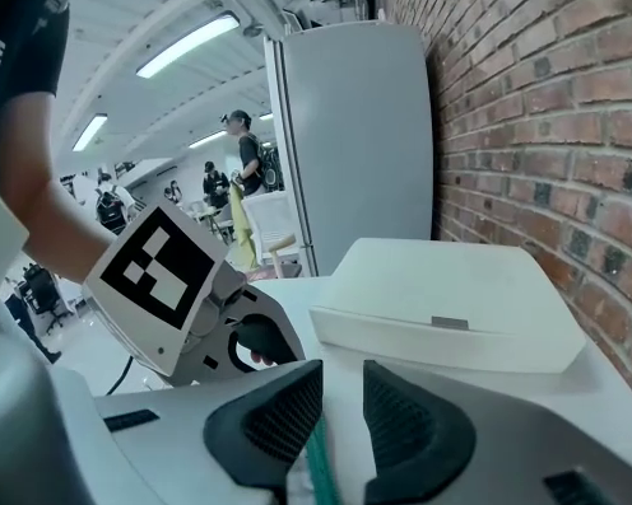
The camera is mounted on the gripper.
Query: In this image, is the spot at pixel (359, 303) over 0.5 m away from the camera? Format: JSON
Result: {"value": false}
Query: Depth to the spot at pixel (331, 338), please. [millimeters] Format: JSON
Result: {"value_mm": 230}
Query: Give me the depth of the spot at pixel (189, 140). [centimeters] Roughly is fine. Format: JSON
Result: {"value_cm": 400}
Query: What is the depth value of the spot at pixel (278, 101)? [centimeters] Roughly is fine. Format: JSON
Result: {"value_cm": 60}
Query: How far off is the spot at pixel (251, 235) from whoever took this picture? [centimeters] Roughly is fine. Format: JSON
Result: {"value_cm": 193}
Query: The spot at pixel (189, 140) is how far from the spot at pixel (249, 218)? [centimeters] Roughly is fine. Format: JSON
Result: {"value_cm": 440}
